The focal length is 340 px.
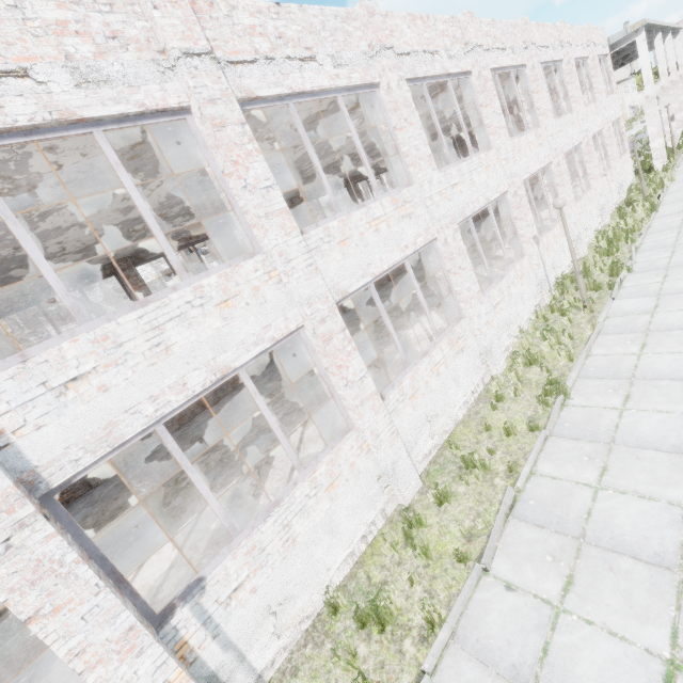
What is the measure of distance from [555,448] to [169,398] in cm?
660

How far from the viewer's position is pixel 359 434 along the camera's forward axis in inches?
248

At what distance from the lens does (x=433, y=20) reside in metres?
8.77

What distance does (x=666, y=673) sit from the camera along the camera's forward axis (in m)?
3.37

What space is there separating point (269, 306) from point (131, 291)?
10.3m

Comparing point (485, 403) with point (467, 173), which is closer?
point (485, 403)

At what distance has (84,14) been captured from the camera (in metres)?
4.10

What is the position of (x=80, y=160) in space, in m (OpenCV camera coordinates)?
(-4.13, -2.87, 5.41)

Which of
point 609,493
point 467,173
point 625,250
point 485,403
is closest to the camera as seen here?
point 609,493

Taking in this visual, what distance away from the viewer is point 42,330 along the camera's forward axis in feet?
86.0

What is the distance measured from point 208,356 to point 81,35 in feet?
13.5

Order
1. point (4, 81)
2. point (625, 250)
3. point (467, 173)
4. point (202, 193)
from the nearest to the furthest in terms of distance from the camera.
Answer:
point (4, 81) → point (467, 173) → point (202, 193) → point (625, 250)

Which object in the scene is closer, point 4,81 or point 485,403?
point 4,81

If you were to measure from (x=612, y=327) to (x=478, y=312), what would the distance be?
11.7 ft

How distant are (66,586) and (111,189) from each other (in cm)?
679

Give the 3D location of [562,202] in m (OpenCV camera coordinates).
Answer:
(5.91, -3.72, 9.12)

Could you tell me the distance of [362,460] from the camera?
631 cm

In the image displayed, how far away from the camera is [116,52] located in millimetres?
4281

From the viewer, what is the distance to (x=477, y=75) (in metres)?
9.87

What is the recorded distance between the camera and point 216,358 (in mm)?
4789

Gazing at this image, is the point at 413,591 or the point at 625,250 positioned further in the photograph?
the point at 625,250

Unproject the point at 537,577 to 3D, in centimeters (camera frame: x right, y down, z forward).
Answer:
(264, 318, 460)

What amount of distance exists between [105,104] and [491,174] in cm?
968
